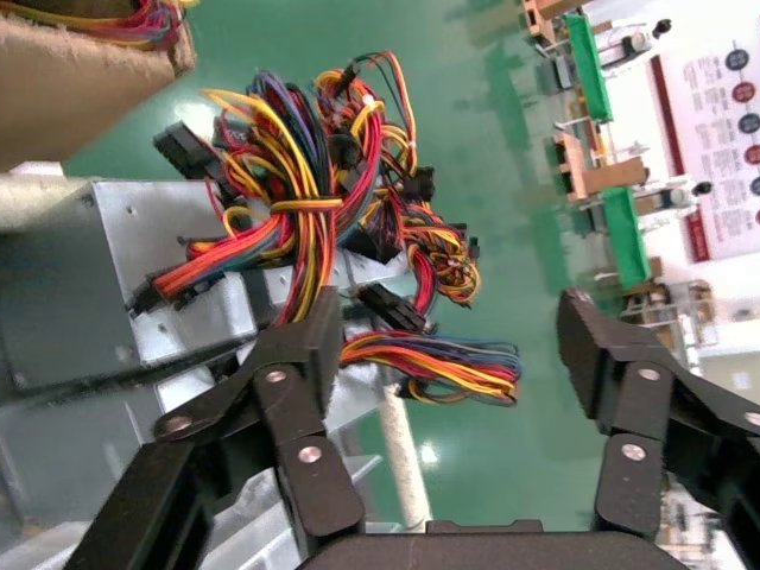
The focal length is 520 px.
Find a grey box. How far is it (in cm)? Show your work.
Pixel: (65, 270)
Edge pixels: (87, 186), (139, 368)
Size in the image = sqrt((139 - 87)^2 + (368 - 186)^2) = 189 px
Physical size: about 8.2 cm
Depth = focal length * physical size / size in the image = 520 * 8.2 / 189 = 22.6 cm
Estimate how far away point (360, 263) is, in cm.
34.5
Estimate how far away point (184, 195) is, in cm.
24.8
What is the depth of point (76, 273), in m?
0.24
